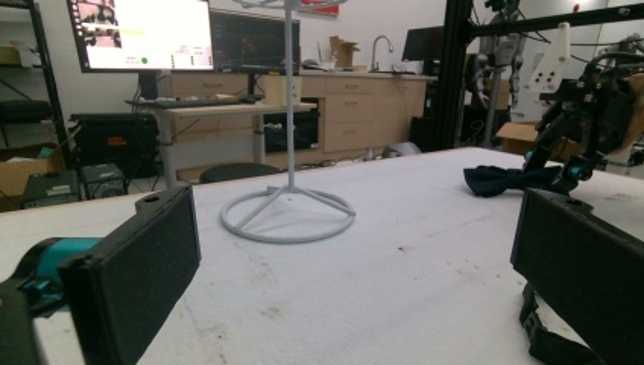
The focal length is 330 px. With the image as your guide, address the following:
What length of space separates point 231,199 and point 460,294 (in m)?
0.250

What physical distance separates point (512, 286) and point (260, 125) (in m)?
1.921

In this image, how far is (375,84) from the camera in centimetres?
312.9

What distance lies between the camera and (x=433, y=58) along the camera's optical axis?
3301 mm

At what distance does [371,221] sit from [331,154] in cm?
279.4

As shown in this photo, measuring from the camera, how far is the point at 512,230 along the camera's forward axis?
320 millimetres

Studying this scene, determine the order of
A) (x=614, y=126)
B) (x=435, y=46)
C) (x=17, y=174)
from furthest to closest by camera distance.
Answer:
(x=435, y=46)
(x=17, y=174)
(x=614, y=126)

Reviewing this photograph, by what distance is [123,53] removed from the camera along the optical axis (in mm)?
1406

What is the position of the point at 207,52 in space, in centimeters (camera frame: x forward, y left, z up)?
(168.4, 59.0, 66.5)

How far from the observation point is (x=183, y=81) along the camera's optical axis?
7.504ft

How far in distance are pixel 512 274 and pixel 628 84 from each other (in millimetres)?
269

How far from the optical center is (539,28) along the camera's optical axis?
1.132 meters

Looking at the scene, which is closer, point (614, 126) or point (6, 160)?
point (614, 126)

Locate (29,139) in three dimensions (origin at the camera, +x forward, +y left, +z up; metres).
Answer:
(2.298, 2.057, 0.303)

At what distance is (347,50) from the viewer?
311.7 cm

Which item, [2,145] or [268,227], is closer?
[268,227]

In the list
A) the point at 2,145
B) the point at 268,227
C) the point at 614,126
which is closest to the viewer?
the point at 268,227

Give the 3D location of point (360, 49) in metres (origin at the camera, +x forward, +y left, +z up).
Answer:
(3.304, -0.386, 1.332)

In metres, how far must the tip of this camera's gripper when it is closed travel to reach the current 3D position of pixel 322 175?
0.371

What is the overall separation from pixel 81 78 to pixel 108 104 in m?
0.240

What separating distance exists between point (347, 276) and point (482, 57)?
3.602 m

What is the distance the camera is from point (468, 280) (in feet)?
0.778

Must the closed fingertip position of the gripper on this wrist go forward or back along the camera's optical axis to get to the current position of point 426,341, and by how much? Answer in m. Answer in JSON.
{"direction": "forward", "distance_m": 0.067}

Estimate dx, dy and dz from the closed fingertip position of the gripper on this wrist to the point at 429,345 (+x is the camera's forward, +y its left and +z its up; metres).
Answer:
(0.064, -0.048, -0.081)

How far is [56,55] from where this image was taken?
233.8 centimetres

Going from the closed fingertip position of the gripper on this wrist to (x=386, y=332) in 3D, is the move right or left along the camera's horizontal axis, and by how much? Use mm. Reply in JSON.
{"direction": "right", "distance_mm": 27}

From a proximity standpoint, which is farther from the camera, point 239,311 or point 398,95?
point 398,95
